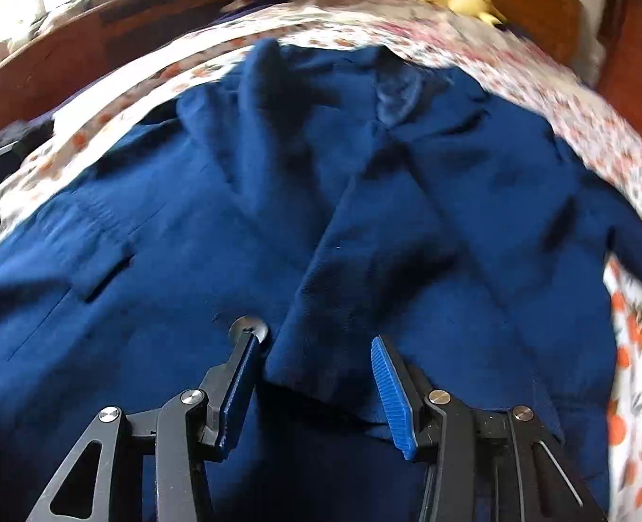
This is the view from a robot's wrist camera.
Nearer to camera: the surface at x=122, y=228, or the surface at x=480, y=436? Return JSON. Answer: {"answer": "surface at x=480, y=436"}
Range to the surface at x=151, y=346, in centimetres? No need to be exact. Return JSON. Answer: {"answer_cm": 11}
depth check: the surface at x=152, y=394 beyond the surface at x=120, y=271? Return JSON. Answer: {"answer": false}
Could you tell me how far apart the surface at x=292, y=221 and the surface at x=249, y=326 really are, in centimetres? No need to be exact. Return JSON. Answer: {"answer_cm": 6}
